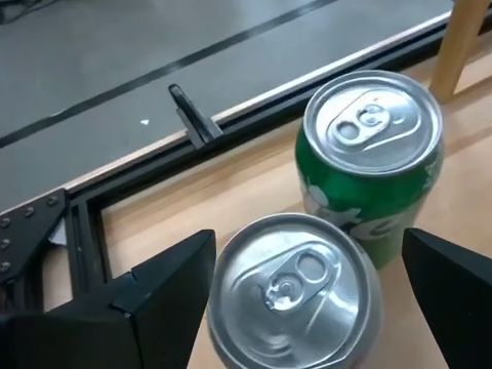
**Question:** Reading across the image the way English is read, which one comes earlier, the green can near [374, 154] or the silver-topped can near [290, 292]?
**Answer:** the silver-topped can

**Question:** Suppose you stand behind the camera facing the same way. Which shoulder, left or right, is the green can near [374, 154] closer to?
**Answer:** right

